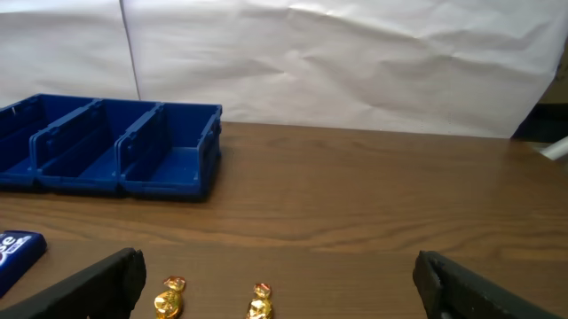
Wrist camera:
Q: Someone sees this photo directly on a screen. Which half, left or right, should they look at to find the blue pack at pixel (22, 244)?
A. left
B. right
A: A.
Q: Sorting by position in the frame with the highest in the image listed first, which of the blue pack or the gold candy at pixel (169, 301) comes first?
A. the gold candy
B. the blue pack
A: B.
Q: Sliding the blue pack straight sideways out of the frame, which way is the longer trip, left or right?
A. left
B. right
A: B.
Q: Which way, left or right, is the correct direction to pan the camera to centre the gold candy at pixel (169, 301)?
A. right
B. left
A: B.
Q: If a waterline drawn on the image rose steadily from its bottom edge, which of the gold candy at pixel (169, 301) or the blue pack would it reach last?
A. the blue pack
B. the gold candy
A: A.
